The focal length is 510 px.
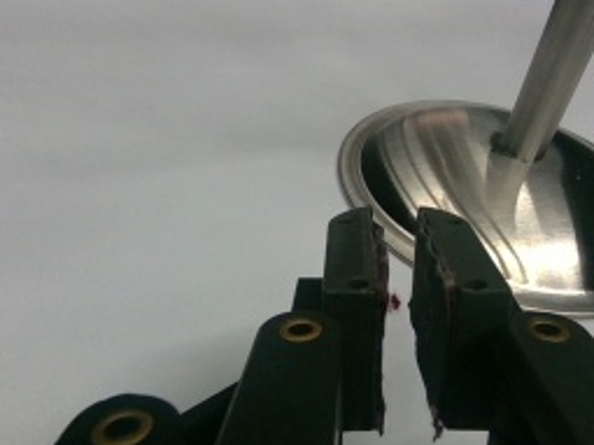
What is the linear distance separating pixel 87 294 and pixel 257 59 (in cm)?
18.3

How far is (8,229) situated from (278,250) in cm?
8.9

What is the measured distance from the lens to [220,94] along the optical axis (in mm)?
260

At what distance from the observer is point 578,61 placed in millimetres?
169

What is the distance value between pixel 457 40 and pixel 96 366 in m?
0.318

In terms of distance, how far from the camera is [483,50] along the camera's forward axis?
1.129 ft

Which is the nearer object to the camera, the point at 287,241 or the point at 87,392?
the point at 87,392

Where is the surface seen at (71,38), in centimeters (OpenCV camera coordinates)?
(-12.3, -10.1, 29.2)

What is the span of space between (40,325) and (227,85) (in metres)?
0.160

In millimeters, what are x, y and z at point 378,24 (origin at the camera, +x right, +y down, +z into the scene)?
(58, -140, 358)

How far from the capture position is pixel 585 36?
162mm

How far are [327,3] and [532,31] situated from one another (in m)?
0.163

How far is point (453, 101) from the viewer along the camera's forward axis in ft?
0.913

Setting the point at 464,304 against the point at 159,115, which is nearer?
the point at 464,304

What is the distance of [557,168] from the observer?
221 millimetres

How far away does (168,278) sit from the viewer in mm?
165

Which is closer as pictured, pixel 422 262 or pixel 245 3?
pixel 422 262

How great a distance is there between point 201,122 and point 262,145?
3.2cm

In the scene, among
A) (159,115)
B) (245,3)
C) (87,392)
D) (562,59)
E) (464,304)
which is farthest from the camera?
(245,3)

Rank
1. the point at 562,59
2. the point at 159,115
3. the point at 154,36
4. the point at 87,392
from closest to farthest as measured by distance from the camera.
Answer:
the point at 87,392, the point at 562,59, the point at 159,115, the point at 154,36

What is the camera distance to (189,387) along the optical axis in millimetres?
136

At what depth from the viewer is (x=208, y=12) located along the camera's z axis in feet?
1.118

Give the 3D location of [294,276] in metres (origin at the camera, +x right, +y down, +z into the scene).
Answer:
(0.000, 0.018, 0.169)
